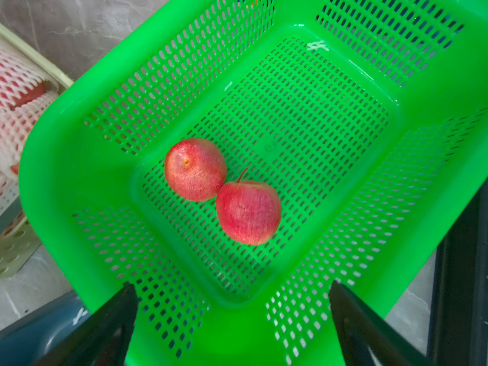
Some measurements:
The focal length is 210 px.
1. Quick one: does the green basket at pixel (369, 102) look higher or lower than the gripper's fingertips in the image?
Higher
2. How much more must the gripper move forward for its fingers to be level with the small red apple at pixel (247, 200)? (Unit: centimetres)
8.9 centimetres
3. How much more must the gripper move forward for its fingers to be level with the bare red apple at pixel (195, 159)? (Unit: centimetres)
11.1 centimetres
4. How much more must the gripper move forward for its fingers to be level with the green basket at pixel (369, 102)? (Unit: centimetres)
20.8 centimetres
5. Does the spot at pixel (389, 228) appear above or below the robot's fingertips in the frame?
Above
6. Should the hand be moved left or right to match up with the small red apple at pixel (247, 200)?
Right
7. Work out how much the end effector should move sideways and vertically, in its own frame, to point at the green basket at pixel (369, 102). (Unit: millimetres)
Right by 167 millimetres, up by 53 millimetres
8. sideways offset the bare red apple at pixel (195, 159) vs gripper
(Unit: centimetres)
Left by 3.7 centimetres
